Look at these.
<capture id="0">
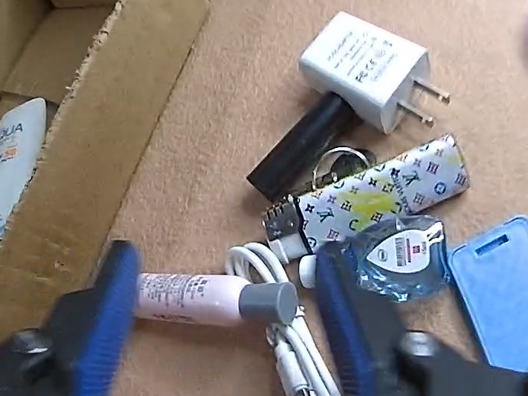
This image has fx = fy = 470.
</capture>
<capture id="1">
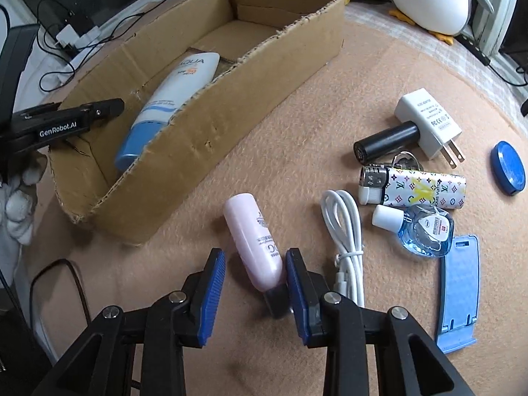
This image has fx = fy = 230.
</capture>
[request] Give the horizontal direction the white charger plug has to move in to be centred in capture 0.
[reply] left
